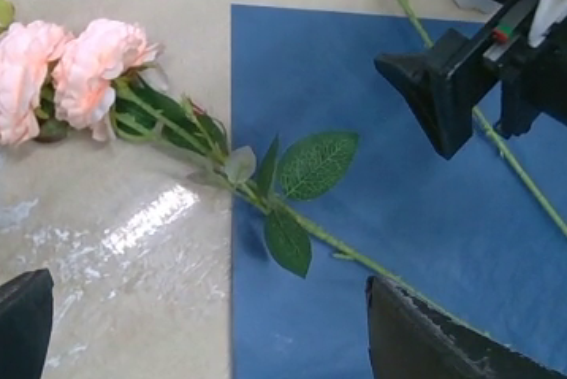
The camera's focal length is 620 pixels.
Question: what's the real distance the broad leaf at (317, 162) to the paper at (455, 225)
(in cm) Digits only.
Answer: 16.1

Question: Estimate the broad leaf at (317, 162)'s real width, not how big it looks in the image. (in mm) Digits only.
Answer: 32

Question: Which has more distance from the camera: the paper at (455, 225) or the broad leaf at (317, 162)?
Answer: paper

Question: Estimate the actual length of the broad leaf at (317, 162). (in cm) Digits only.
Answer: 4.9

